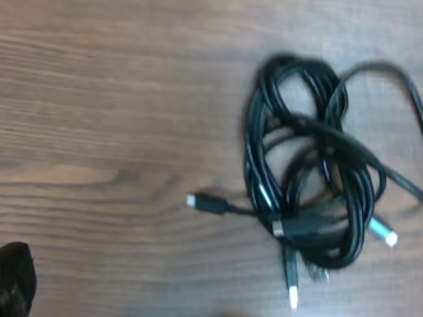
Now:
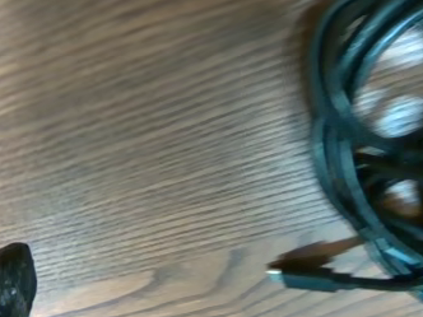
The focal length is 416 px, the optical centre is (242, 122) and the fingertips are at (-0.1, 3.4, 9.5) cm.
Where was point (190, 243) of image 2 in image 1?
[153, 159]
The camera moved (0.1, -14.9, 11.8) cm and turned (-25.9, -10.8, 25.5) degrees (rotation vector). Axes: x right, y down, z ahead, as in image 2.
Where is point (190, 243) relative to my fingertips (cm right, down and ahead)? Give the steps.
Match in image 1: (153, 159)
Lens distortion: small
Without the rotation = (153, 159) rotated by (25.9, 10.8, -25.5) degrees = (212, -10)
Disparity in y = -10 - 243 = -253 px
Pixels from centre = -10 - 122 = -132 px
Depth = (focal length × move down - pixels from centre × move ahead) / disparity = (416 × (-14.9) - (-132) × 11.8) / (-253) = (-6198.4 - (-1557.6)) / (-253) = -4640.8 / (-253) = 18.3 cm
Right of the camera = (x - centre x) × depth / focal length = (190 - 242) × 18.3 / 416 = -2.3 cm
Down from the camera = (y - centre y) × depth / focal length = (243 - 122) × 18.3 / 416 = 5.3 cm
Offset = (right, down, depth) - fingertips = (-2.3, 5.3, 18.3) - (-0.1, 3.4, 9.5) = (-2.2, 1.9, 8.8) cm
Between the fingers? no
